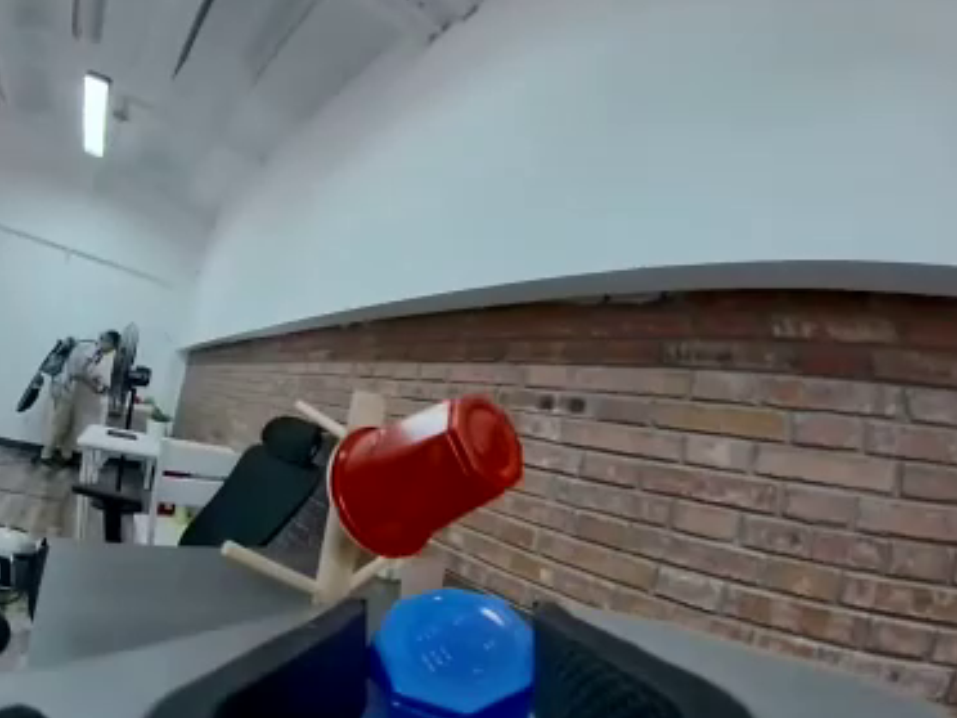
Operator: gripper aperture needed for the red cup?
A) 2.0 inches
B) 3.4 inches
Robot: A
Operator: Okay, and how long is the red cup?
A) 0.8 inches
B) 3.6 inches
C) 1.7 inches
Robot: B
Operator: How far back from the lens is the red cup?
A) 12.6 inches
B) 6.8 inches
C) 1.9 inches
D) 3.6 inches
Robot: B
